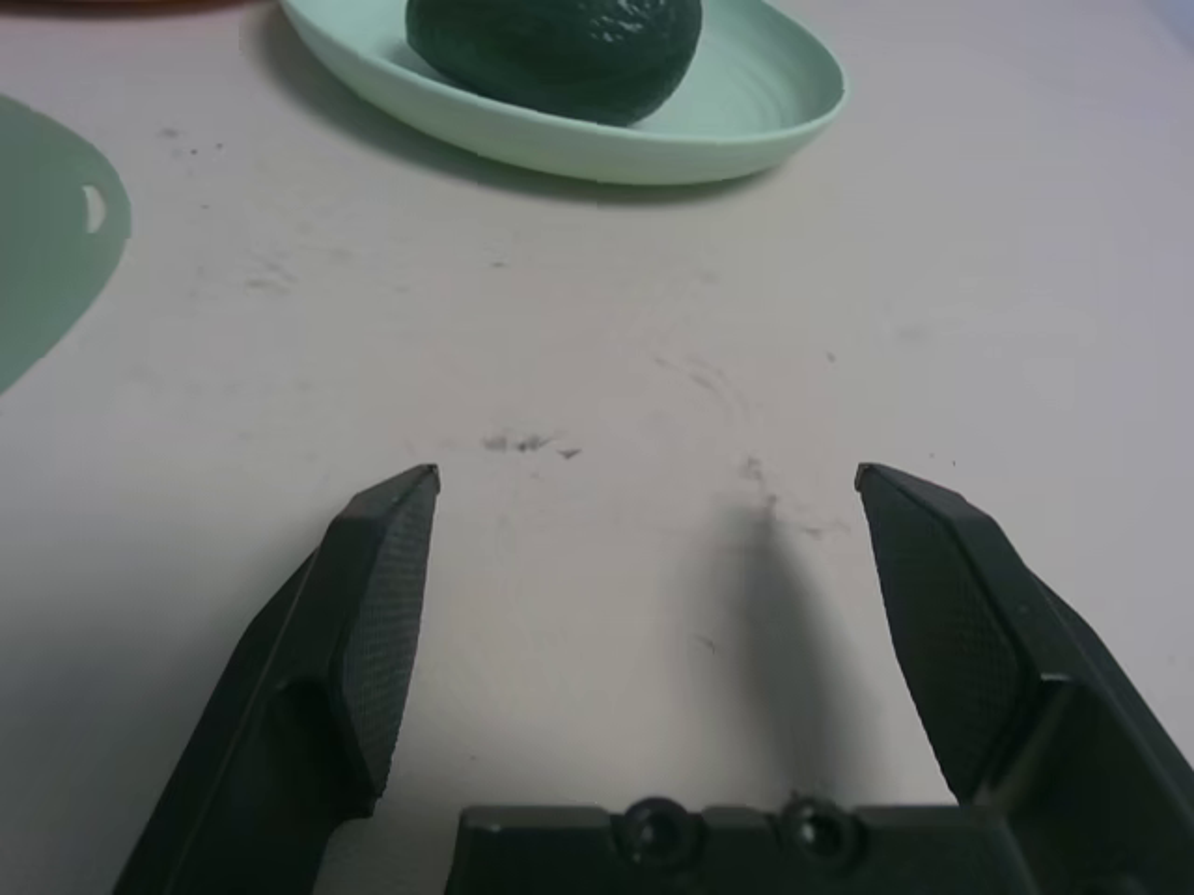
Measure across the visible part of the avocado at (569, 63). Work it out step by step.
Real span ≈ 7.7 cm
Edges: (428, 63), (689, 63)
Span in the image = 689 − 428 = 261 px
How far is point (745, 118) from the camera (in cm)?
25.3
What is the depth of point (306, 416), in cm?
14.1
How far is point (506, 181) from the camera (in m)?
0.206
